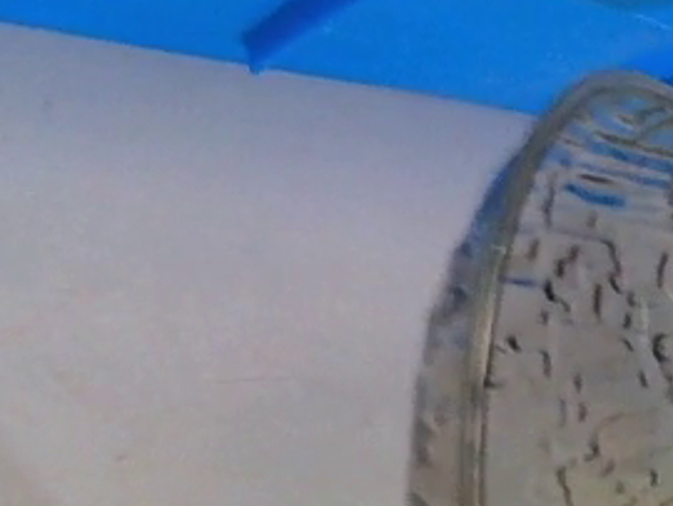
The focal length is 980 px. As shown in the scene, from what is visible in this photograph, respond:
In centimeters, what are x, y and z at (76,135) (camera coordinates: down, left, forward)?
(-2.7, 6.0, 22.8)

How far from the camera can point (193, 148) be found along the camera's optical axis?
0.248 meters

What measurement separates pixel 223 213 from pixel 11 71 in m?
0.060

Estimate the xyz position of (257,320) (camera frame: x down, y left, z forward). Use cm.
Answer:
(1.7, 2.0, 24.8)

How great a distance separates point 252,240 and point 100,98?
0.051 m

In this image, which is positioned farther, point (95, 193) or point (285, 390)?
point (285, 390)

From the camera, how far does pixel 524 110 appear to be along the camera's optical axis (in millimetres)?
335

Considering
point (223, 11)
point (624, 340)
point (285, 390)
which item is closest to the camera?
point (624, 340)

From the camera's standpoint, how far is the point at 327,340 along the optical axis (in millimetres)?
261

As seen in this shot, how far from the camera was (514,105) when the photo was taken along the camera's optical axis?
32.6 cm

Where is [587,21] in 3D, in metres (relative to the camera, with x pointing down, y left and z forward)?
(-0.058, -0.063, 0.250)

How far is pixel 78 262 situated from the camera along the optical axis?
22.1 centimetres

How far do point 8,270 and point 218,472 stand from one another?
2.63 inches

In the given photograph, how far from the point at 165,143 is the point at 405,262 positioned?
0.081 meters

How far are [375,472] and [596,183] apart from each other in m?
0.125

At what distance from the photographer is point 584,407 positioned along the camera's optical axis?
0.149 m

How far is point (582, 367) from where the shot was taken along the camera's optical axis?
15.0 centimetres

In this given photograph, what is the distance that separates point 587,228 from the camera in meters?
0.158

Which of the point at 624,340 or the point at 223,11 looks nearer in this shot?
the point at 624,340

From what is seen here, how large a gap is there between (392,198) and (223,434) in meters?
0.092

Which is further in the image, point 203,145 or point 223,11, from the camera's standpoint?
point 203,145

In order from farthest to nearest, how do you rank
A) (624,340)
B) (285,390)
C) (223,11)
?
(285,390) > (223,11) > (624,340)

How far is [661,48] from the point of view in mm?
277
